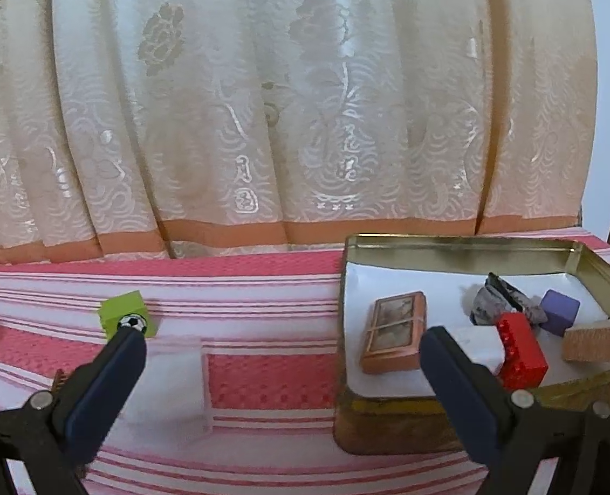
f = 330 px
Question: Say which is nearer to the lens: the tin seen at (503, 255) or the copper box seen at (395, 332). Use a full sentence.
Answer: In the depth comparison of the tin seen at (503, 255) and the copper box seen at (395, 332), the closer one is the copper box.

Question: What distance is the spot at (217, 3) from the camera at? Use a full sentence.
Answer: The camera is separated from the spot at (217, 3) by 25.4 centimetres.

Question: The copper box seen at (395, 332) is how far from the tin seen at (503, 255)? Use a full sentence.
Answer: Measured point to point, the tin seen at (503, 255) and the copper box seen at (395, 332) are 18.4 centimetres apart.

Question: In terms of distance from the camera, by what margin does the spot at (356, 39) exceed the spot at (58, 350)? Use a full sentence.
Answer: The camera's distance to the spot at (356, 39) is greater than its distance to the spot at (58, 350) by 7.1 centimetres.

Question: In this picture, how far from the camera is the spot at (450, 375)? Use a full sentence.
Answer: Seen from the camera, the spot at (450, 375) lies at a depth of 8.6 centimetres.

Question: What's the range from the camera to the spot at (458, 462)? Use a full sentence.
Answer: In this image, the depth of the spot at (458, 462) is roughly 14.7 centimetres.

